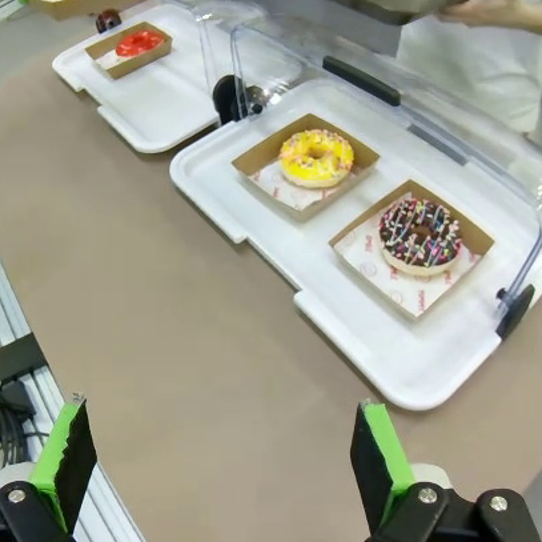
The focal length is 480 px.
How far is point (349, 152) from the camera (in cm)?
57.2
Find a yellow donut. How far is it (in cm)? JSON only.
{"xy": [314, 157], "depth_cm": 58.9}
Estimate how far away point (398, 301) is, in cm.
46.4
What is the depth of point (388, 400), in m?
0.43
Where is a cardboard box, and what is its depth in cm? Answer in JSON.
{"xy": [259, 164], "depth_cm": 62.1}
